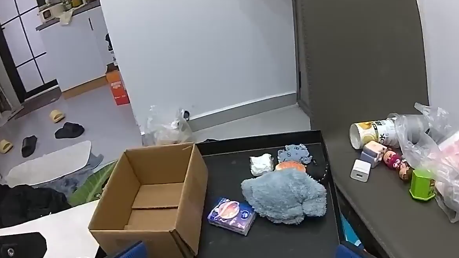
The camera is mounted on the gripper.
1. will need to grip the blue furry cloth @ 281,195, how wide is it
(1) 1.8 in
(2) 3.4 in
2
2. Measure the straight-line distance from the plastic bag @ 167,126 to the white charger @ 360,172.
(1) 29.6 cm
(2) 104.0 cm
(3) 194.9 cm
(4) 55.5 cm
2
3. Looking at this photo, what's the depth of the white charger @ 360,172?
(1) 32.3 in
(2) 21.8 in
2
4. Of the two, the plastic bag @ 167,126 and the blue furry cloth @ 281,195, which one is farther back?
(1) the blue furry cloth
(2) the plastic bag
2
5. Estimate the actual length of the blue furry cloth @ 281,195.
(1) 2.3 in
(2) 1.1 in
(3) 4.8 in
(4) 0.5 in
3
